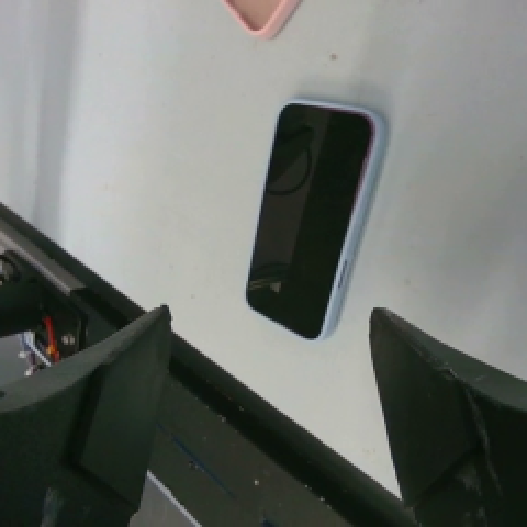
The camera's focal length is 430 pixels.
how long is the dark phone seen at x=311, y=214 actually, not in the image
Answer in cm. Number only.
14.7
